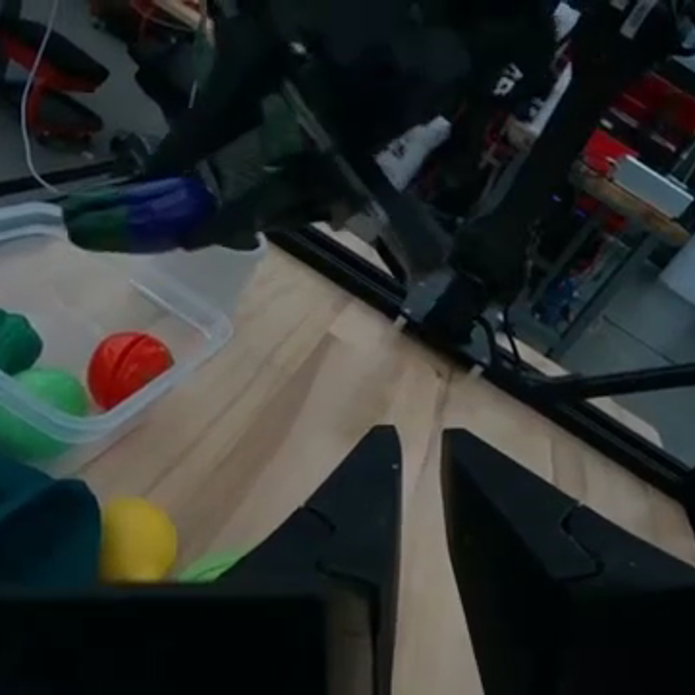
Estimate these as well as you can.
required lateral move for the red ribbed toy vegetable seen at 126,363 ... Left
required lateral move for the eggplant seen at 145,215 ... Left
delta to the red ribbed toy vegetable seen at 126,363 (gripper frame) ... 15.8 cm left / 8.2 cm down / 26.1 cm forward
